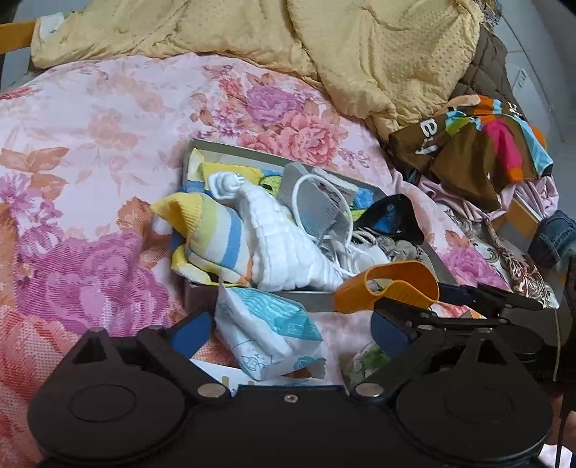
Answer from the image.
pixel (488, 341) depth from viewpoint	7.5 centimeters
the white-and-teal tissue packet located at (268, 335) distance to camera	14.7 centimeters
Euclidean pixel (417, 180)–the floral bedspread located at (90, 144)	67.2 centimeters
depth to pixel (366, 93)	54.3 centimeters
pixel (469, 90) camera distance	59.0 centimeters
